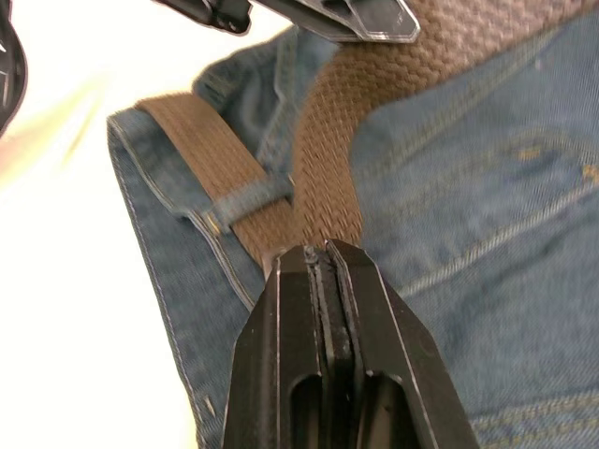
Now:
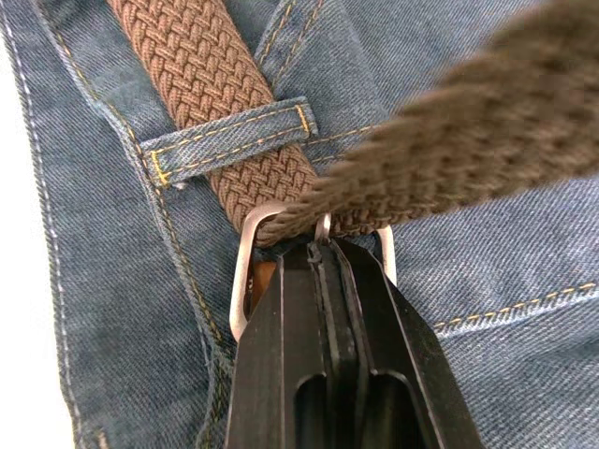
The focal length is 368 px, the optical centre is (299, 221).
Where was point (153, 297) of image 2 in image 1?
[225, 312]
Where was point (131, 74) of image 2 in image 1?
[190, 188]
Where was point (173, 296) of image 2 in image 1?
[237, 306]
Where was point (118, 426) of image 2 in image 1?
[216, 384]
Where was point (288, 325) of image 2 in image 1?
on the gripper
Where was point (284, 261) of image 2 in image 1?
on the gripper
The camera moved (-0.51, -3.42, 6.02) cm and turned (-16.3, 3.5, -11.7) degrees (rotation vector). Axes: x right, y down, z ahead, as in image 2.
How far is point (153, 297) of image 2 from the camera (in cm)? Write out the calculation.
In image 1: (225, 312)
Lens distortion: small
With the camera's turn undone = (225, 312) rotated by (16.3, -3.5, 11.7) degrees = (197, 188)
Shift in y = 188 - 297 = -109 px
Pixels from centre = 188 - 221 = -33 px
Depth = (focal length * move down - pixels from centre * move ahead) / shift = (368 * (-3.42) - (-33) * 6.02) / (-109) = (-1258.56 - (-198.66)) / (-109) = -1059.9 / (-109) = 9.7 cm
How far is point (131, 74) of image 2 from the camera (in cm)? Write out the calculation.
In image 1: (190, 188)
Lens distortion: small
With the camera's turn undone = (190, 188) rotated by (16.3, -3.5, 11.7) degrees = (177, 48)
Shift in x = 177 - 131 = 46 px
Pixels from centre = 177 - 299 = -122 px
Depth = (focal length * move right - pixels from centre * move ahead) / shift = (368 * (-0.51) - (-122) * 6.02) / 46 = (-187.68 - (-734.44)) / 46 = 546.76 / 46 = 11.9 cm
